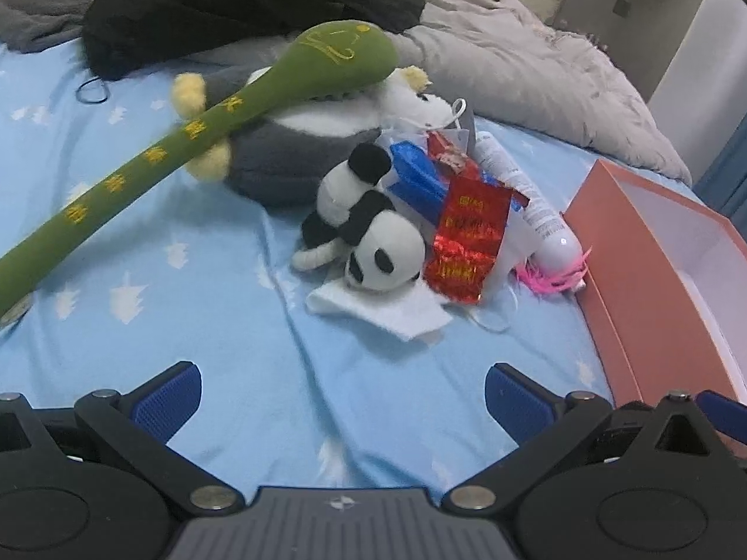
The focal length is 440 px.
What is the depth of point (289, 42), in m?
0.566
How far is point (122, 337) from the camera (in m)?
0.272
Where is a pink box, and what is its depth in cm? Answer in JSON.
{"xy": [679, 305], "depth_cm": 28.6}
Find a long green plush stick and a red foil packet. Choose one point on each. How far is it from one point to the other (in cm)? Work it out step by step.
Long green plush stick: at (340, 56), depth: about 35.4 cm
Red foil packet: at (474, 218), depth: about 35.3 cm
Difference across the image: about 18.1 cm
Depth difference = 35.4 - 35.3 = 0.1 cm
Distance = sqrt(difference across the image^2 + depth difference^2) = sqrt(18.1^2 + 0.1^2) = 18.1 cm
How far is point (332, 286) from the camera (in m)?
0.333
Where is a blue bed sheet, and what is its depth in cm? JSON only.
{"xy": [308, 400], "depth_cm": 27.8}
